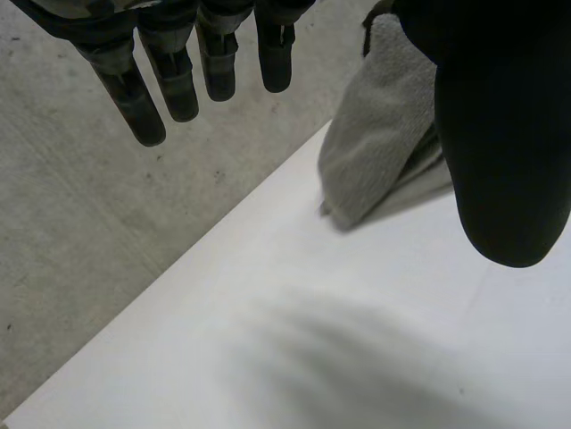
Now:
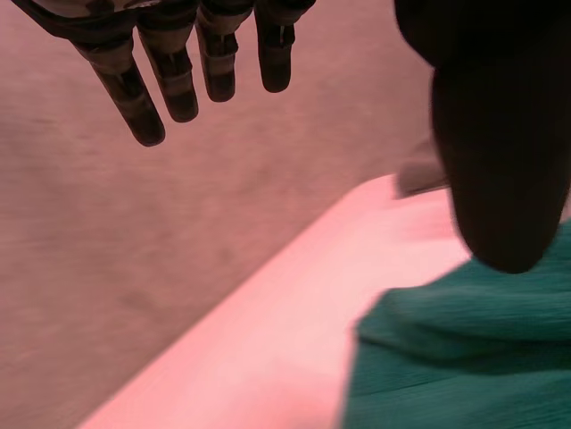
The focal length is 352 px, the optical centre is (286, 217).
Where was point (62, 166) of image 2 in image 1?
[44, 88]
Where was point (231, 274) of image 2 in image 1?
[227, 194]
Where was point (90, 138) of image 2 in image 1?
[69, 56]
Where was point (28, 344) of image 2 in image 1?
[41, 262]
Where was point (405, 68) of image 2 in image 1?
out of view
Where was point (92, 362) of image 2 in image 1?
[103, 277]
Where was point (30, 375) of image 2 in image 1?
[49, 289]
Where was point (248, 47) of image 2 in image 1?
out of view
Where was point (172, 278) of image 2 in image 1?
[170, 199]
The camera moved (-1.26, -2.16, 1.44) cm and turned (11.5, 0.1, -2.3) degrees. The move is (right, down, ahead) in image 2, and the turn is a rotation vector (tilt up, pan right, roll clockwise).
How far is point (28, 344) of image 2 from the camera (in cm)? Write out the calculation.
Match in image 1: (41, 262)
Lens distortion: small
Without the rotation = (41, 262) rotated by (-11.5, -0.1, 2.3) degrees = (26, 326)
Parallax in y = 326 - 344 = -18 px
Pixels from centre = 326 - 217 = 109 px
Depth = (focal length * move down - pixels from centre * move ahead) / parallax = (352 * (-2.16) - 109 * 1.44) / (-18) = (-760.32 - 156.96) / (-18) = -917.28 / (-18) = 51.0 cm
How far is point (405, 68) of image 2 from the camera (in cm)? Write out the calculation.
Match in image 1: out of view, so can't triangulate
Estimated depth ≈ 116.7 cm
